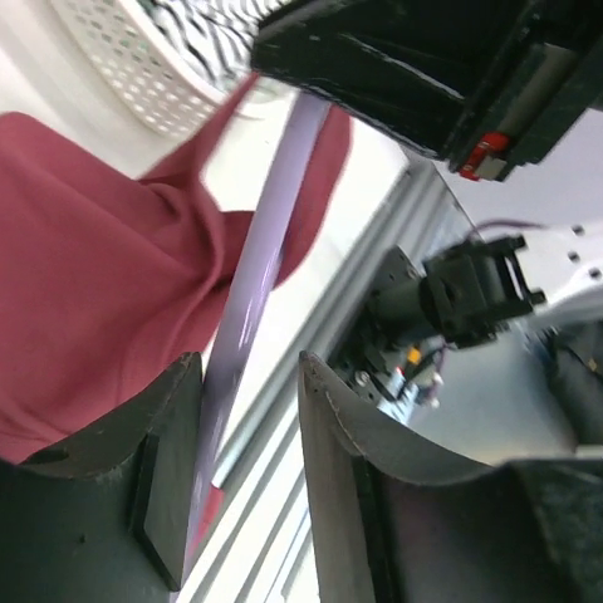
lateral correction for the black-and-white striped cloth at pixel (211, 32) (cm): left 3
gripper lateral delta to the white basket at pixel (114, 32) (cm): left 9
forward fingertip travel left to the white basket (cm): 26
